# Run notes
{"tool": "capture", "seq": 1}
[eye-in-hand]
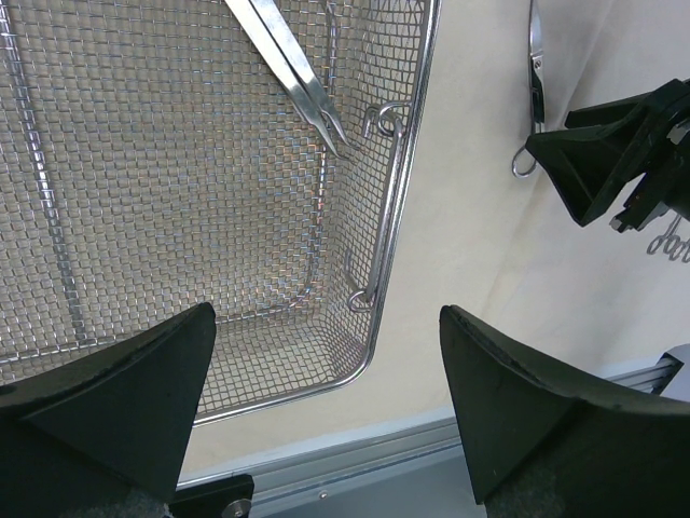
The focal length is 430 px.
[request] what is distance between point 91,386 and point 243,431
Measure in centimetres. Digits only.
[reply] 31.4
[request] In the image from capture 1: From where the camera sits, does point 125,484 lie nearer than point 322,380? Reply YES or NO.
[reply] YES.
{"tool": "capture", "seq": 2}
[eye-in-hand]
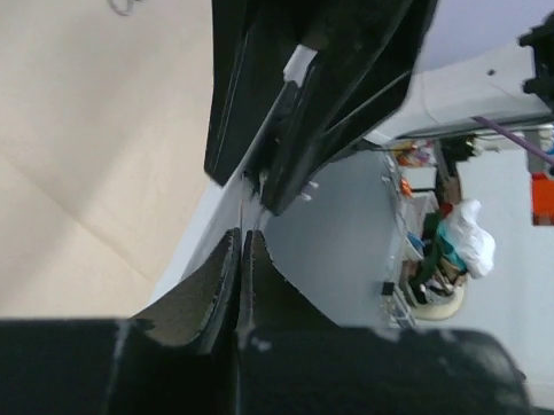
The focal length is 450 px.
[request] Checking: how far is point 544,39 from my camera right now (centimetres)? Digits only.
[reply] 40.2
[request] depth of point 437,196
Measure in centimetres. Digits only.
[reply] 168.1
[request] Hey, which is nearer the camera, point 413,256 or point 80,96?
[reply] point 80,96
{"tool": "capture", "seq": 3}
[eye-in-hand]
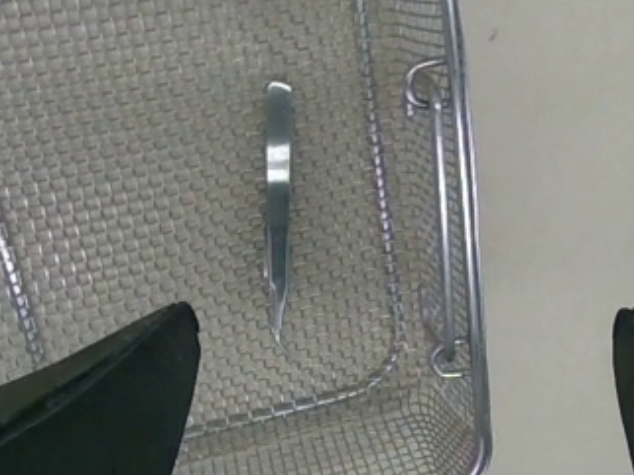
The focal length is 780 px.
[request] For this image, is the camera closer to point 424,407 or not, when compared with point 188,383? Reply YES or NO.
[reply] NO.
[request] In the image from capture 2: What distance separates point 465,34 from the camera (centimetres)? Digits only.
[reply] 77.2
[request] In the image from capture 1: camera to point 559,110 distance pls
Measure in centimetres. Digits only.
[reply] 33.6
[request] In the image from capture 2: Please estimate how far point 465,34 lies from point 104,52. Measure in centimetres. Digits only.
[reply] 62.7
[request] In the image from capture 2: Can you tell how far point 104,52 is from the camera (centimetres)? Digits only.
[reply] 40.5
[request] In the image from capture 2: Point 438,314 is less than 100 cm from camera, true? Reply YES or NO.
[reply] NO.
